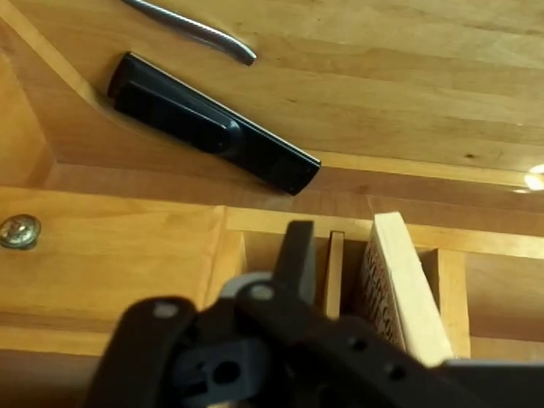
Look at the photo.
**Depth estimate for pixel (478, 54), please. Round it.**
41 centimeters

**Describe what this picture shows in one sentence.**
A dark gripper reaches over a wooden structure with narrow compartments, one holding a pale block with printing on its side, while a long black object and a curved metal piece lie on the wood beyond.

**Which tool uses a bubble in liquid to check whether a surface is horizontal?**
A spirit level

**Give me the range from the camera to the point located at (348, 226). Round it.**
36 centimeters

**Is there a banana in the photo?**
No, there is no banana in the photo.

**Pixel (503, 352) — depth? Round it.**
45 centimeters

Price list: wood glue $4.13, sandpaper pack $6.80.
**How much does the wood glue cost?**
$4.13

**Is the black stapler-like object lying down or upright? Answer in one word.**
Lying

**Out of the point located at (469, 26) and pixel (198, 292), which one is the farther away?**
the point located at (469, 26)

